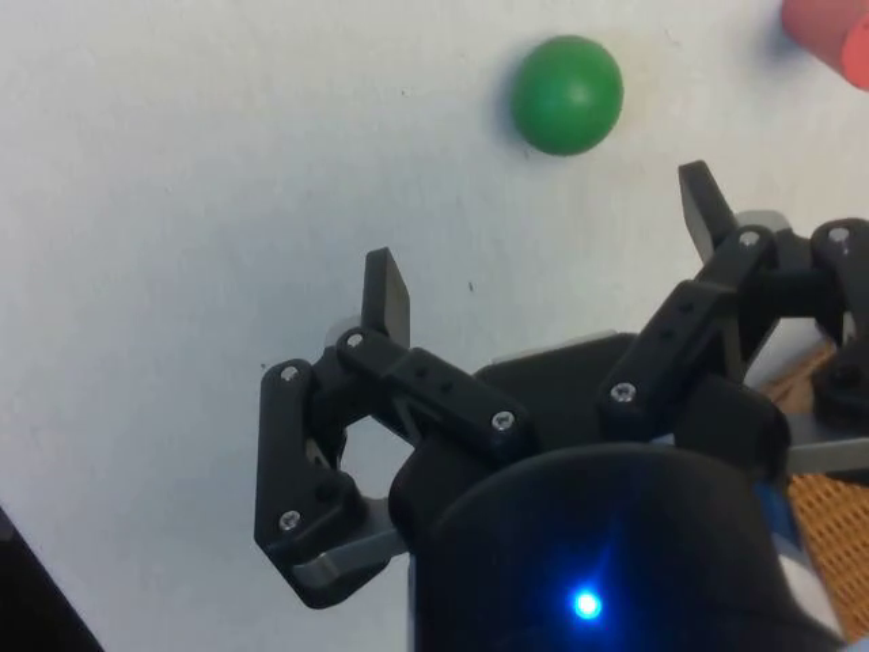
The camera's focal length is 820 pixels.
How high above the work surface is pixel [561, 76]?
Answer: 3.9 cm
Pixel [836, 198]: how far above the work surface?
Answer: 0.0 cm
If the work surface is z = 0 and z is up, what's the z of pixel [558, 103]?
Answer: 4.2 cm
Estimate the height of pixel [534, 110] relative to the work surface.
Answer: 3.7 cm
